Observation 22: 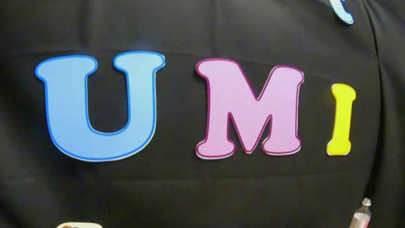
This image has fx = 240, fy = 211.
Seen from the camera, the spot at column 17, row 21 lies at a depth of 462 millimetres.
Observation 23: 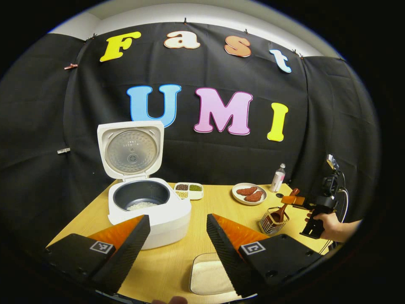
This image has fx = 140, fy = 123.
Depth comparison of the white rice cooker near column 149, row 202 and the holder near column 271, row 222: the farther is the white rice cooker.
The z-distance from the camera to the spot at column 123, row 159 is 433 millimetres.
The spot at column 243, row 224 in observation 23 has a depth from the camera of 465 millimetres.
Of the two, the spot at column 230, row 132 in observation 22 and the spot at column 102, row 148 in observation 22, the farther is the spot at column 230, row 132 in observation 22.
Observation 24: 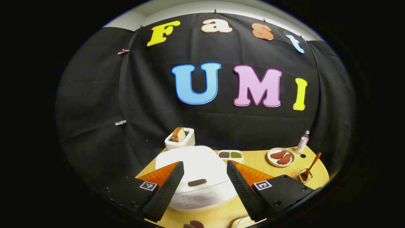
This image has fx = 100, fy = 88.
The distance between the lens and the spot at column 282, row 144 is 621 millimetres.
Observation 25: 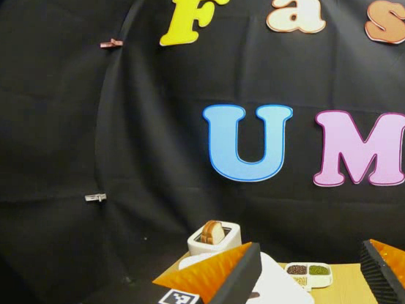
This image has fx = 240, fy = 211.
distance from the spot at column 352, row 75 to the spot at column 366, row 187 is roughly 468 millimetres
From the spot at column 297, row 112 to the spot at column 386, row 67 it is 399 millimetres.
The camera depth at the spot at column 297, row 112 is 741 millimetres.
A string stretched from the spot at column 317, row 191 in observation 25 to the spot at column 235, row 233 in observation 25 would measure 330 millimetres.
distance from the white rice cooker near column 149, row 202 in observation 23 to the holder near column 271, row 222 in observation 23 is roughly 492 millimetres
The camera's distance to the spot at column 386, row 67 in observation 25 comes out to 595 millimetres.
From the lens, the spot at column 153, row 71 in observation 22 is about 576 millimetres away.
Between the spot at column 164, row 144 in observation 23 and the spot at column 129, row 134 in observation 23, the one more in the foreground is the spot at column 129, row 134 in observation 23.
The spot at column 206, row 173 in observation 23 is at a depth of 855 millimetres.
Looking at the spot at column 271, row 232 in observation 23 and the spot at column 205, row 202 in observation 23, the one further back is the spot at column 205, row 202 in observation 23.
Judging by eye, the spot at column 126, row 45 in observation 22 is 558 millimetres from the camera.
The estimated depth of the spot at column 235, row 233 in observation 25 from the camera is 745 millimetres.
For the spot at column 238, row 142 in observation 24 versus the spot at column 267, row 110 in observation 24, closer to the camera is the spot at column 267, row 110 in observation 24.
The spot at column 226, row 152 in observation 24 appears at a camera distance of 614 millimetres.
